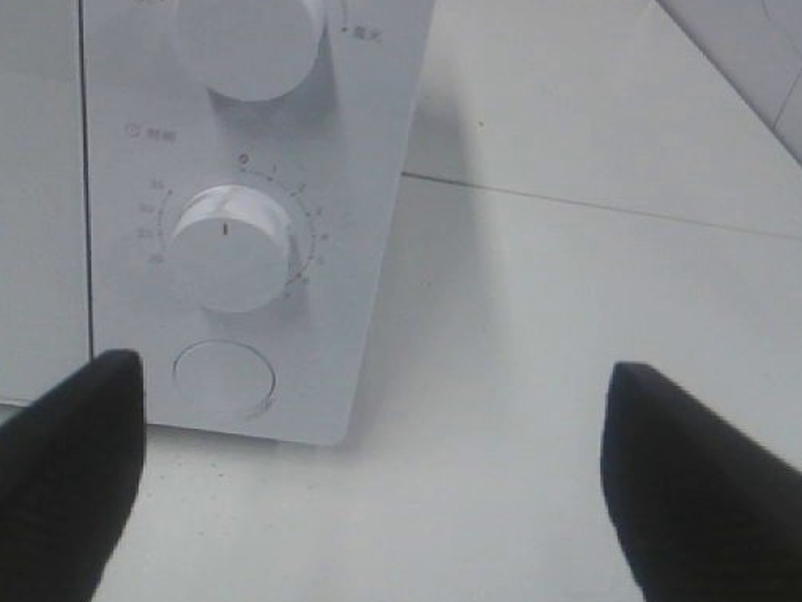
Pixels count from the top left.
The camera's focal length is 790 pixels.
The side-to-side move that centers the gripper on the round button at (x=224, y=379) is 0.05 meters to the left.
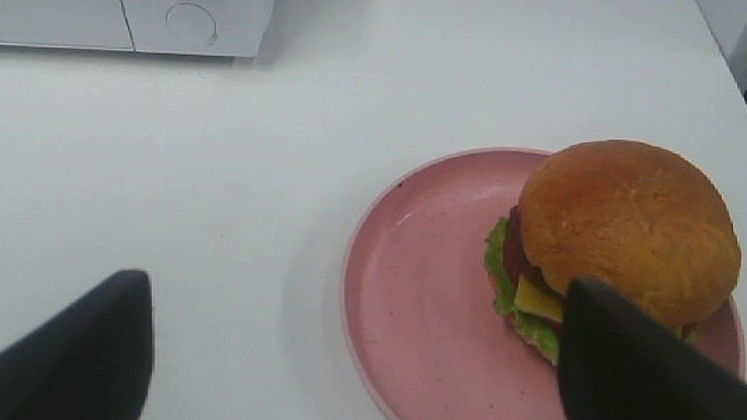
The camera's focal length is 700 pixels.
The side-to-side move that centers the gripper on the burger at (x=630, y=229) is 0.12 meters to the right.
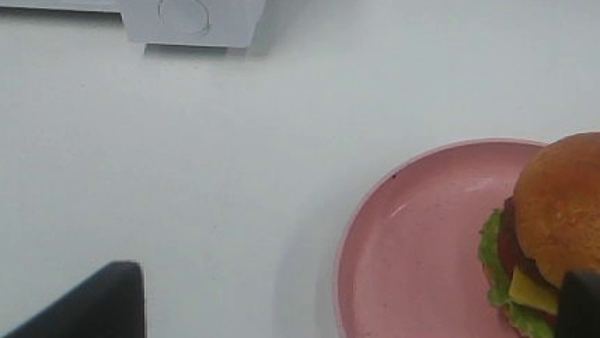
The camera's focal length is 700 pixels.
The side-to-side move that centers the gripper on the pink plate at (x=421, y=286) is 0.04 meters to the right.
